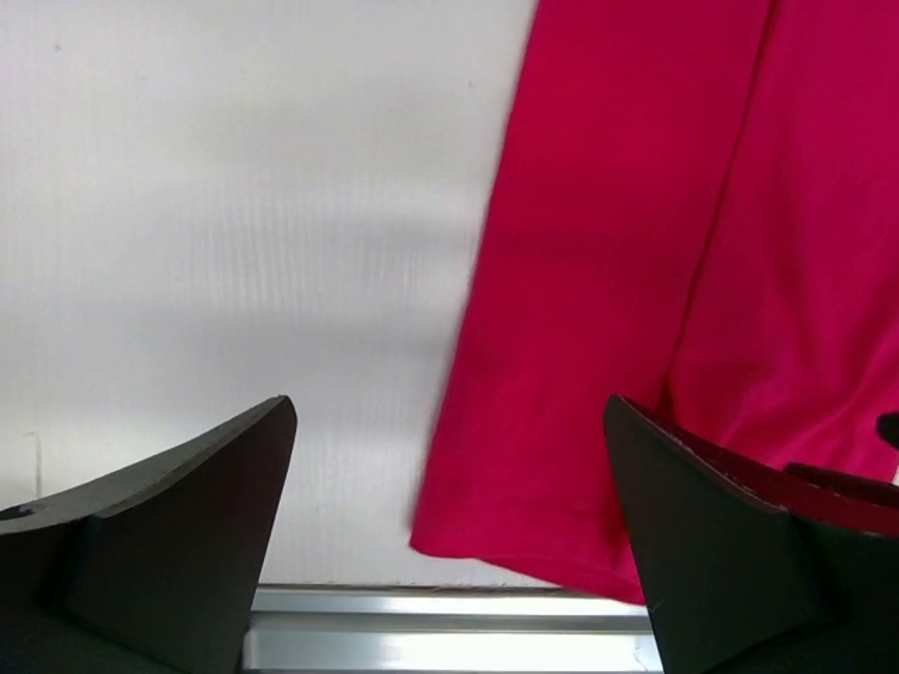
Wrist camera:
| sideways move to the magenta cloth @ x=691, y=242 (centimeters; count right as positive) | 11.2 |
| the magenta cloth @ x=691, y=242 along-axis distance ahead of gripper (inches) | 4.0 |
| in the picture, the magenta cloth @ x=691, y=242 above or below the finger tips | above |
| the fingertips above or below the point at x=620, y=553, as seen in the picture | above |
